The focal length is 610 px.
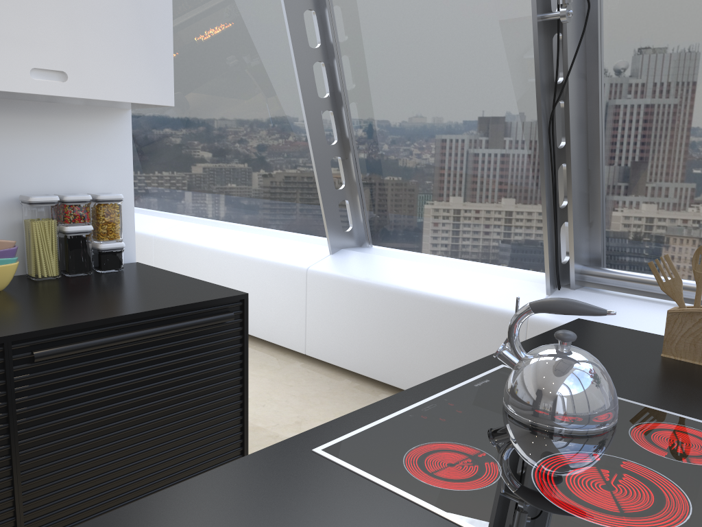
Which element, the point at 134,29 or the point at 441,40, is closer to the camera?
the point at 134,29

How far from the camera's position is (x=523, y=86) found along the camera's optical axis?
3011 mm

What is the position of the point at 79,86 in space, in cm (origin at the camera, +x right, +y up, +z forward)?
(-94, 61, 211)

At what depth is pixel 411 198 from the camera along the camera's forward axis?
3.79 m

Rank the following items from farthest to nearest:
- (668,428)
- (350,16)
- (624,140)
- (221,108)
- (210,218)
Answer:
(210,218) → (221,108) → (350,16) → (624,140) → (668,428)

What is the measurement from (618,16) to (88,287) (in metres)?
2.42

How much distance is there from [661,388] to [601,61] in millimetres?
1844

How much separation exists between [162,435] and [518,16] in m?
2.41

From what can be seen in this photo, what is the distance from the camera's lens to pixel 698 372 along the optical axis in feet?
4.85

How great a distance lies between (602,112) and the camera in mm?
2798

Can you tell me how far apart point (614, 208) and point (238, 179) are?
3.01m

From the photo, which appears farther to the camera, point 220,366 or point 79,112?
point 79,112

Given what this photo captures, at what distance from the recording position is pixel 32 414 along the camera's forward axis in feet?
5.56

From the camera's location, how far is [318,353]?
12.8ft

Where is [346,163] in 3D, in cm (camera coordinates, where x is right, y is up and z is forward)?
(-3, 66, 401)

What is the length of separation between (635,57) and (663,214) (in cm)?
71

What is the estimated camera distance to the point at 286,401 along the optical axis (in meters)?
3.37

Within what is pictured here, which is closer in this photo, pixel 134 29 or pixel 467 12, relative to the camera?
pixel 134 29

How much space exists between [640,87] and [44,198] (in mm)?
2484

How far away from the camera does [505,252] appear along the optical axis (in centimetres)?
346

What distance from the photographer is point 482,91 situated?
3172 millimetres

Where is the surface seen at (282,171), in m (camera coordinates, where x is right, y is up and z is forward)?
(-0.52, 0.68, 4.55)

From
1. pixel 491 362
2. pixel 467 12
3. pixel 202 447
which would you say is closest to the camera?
pixel 491 362
